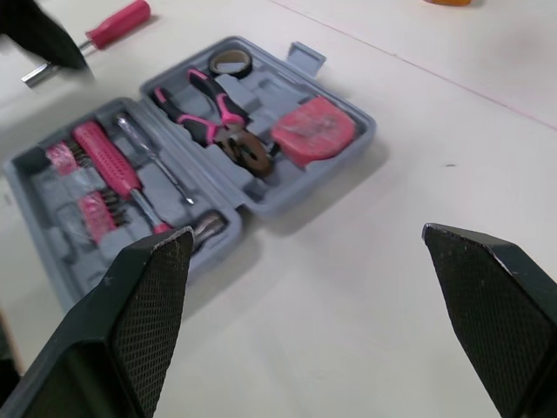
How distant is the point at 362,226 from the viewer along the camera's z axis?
23.7 centimetres

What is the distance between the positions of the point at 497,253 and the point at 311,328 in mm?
149

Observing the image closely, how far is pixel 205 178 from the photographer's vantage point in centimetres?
25.1

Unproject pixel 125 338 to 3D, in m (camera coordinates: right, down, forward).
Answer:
(-0.027, 0.022, 0.058)

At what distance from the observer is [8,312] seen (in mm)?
228

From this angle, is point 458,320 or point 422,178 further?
point 422,178

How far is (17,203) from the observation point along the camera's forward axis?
0.263 metres

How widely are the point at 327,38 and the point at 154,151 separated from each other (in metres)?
0.229

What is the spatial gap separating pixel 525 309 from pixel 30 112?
0.440 metres

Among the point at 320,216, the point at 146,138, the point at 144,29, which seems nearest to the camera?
the point at 320,216

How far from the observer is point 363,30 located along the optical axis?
1.230ft

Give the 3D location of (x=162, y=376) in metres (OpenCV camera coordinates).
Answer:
(-0.026, 0.037, 0.074)

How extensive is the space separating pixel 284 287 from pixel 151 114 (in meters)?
0.194

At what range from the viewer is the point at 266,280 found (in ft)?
0.729

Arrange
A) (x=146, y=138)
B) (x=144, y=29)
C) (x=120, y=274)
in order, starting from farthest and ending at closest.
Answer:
(x=144, y=29), (x=146, y=138), (x=120, y=274)

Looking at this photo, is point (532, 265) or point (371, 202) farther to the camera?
point (371, 202)

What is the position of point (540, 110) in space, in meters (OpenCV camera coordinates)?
(0.219, -0.084, 0.283)

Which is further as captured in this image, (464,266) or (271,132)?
(271,132)

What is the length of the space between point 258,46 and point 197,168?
0.632 feet

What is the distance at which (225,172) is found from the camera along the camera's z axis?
0.835 feet

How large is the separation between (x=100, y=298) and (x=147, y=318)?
0.033 ft

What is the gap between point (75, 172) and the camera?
27.0cm

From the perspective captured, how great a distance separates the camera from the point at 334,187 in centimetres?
25.4
